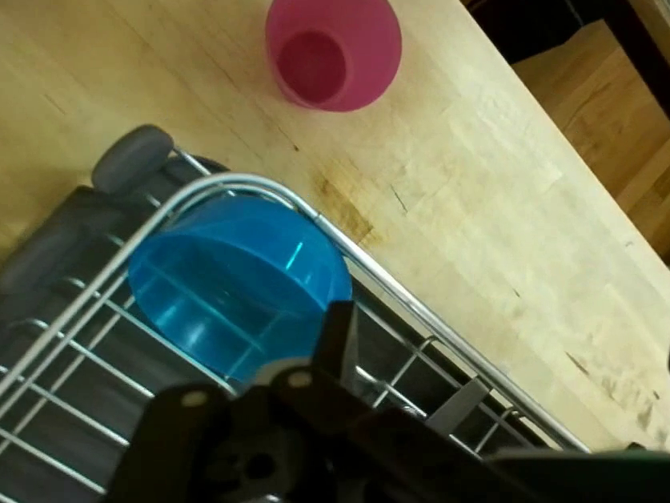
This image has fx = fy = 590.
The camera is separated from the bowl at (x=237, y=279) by 366 mm.
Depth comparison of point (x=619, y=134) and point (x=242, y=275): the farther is point (x=619, y=134).
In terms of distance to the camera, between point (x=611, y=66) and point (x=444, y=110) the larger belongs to point (x=611, y=66).
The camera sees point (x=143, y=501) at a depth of 86 mm.
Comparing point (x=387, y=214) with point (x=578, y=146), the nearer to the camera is point (x=387, y=214).
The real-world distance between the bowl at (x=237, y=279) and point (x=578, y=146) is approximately 1254 mm.
